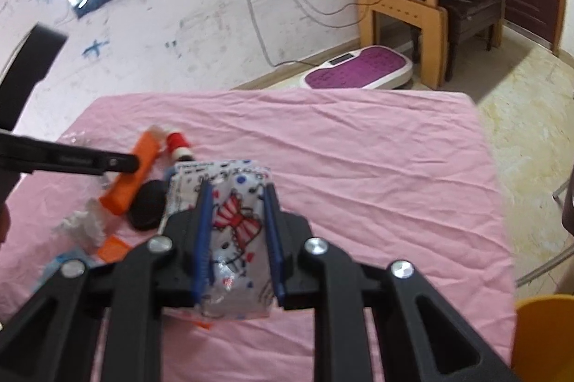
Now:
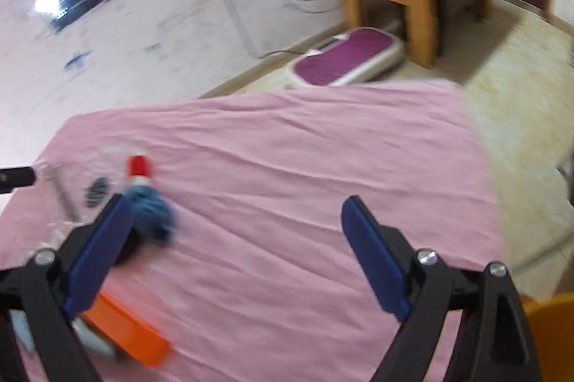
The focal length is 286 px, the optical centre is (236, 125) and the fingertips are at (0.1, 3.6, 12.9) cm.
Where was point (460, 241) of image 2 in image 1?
[475, 223]
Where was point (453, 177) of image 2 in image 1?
[469, 171]
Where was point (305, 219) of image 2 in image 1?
[345, 196]
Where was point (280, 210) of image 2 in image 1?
[322, 187]
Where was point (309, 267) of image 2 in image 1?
[351, 235]
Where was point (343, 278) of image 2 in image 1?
[379, 245]
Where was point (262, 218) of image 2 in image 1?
[306, 193]
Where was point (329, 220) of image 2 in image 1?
[365, 197]
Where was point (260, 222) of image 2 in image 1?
[304, 196]
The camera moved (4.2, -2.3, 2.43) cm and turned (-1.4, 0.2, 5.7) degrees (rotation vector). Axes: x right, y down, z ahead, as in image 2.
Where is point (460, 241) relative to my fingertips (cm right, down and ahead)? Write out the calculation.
In image 1: (475, 223)
Lens distortion: too large to triangulate
Depth ≈ 12.5 cm
Right of the camera ≈ 13.9 cm
Down from the camera ≈ 7.3 cm
From the fingertips = (right, down, depth) - fingertips = (13.9, 7.3, 12.5) - (0.1, 3.6, 12.9) = (13.8, 3.7, -0.4) cm
Is that point where the fingertips would close? no
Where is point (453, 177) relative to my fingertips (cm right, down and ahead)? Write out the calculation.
In image 1: (469, 171)
Lens distortion: too large to triangulate
Depth ≈ 15.7 cm
Right of the camera ≈ 15.4 cm
Down from the camera ≈ 3.7 cm
From the fingertips = (right, down, depth) - fingertips = (15.4, 3.7, 15.7) - (0.1, 3.6, 12.9) = (15.3, 0.1, 2.8) cm
Is that point where the fingertips would close? no
